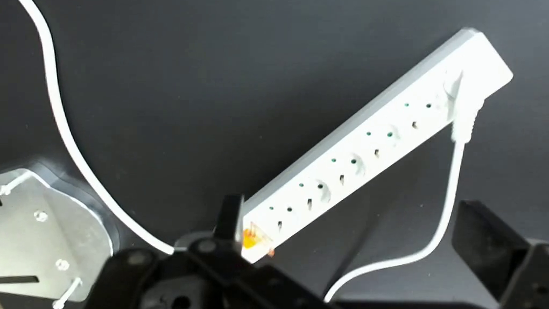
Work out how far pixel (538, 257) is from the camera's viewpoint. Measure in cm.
About 11.1 cm.
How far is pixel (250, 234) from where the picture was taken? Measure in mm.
About 408 mm.
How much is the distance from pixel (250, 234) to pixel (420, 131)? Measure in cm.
About 19.5 cm.
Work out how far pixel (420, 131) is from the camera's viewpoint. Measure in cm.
About 35.0 cm.
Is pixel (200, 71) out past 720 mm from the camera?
Nope.
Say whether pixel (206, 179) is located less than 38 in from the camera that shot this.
Yep.
